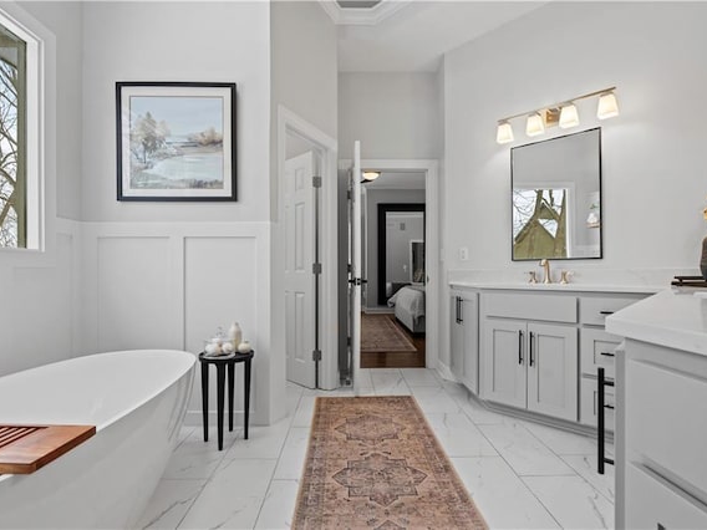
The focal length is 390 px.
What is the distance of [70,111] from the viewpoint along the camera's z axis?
2470 mm

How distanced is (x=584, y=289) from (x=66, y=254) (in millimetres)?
3173

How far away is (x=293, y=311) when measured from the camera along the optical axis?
356cm

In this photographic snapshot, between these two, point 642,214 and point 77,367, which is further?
point 642,214

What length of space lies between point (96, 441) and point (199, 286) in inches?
58.2

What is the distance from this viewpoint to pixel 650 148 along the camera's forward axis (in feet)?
8.50

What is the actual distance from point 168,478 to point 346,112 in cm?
345

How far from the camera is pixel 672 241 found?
8.19 feet

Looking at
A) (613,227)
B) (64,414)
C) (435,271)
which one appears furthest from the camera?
(435,271)

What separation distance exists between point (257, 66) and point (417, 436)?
2610 mm

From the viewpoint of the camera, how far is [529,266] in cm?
321

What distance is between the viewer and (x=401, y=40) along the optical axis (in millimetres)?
3534

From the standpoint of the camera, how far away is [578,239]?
9.65 ft

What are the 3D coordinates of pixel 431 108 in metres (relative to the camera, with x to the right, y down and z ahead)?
(0.81, -1.62, 4.08)

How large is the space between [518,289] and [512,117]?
1.54m

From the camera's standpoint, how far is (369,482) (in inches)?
75.5

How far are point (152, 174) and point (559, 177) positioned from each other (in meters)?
2.96

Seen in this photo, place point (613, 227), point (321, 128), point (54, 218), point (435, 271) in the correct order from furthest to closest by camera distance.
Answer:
1. point (435, 271)
2. point (321, 128)
3. point (613, 227)
4. point (54, 218)

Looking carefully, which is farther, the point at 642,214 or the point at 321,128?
the point at 321,128

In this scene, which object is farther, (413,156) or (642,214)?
(413,156)

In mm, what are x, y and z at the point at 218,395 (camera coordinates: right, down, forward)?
(-788, 759, 2305)

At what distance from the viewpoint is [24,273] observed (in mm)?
2093

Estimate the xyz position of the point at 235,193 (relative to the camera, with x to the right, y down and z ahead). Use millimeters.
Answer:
(-782, -476, 2624)
